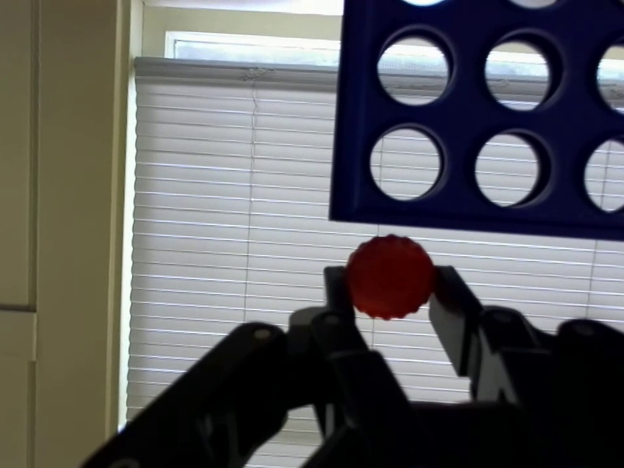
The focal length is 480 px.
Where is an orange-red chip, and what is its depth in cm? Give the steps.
Position in the image: (390, 270)
Edge pixels: (348, 283), (435, 270)
Apparent span = √((435 − 348)² + (283 − 270)²) = 88 px
Actual span ≈ 2.9 cm
Distance = focal length × actual span ÷ apparent span = 480 × 2.9 ÷ 88 = 15.8 cm
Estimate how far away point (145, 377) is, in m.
0.782
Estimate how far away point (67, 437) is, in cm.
77.7
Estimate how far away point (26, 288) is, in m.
0.752
